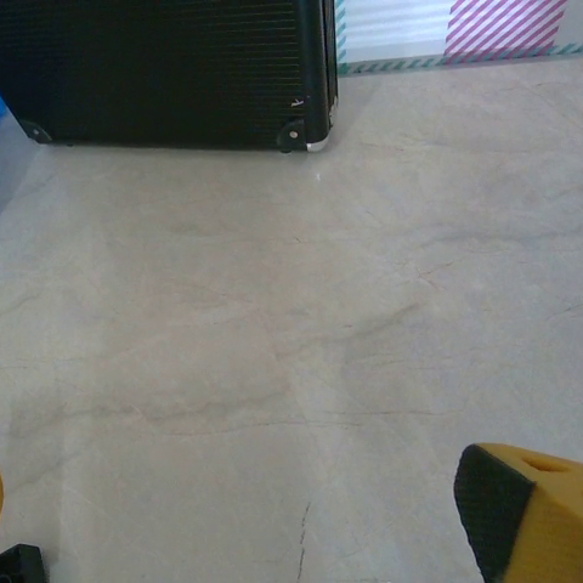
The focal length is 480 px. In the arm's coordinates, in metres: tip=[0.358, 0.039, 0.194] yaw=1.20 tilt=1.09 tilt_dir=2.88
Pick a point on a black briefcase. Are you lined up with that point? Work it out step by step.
Black briefcase: pixel (142, 73)
Going straight down, the gripper lands at: (300, 569)
Offset right in the picture ≈ -0.082 m
Offset up in the picture ≈ 0.320 m
Picture right, in the arm's axes = (cos(yaw), sin(yaw)) = (cos(1.20), sin(1.20)) = (0.362, 0.932)
Picture up, in the arm's axes = (-sin(yaw), cos(yaw)) = (-0.932, 0.362)
Move = offset right · picture right + offset up · picture up = -0.082 · (0.362, 0.932) + 0.320 · (-0.932, 0.362) = (-0.328, 0.039) m
New position = tip + move = (0.358, 0.039) + (-0.328, 0.039) = (0.030, 0.078) m
Distance to move = √((-0.328)² + 0.039²) = 0.330 m
Lined up (within 0.02 m)? 0.330 ≥ 0.02, so no
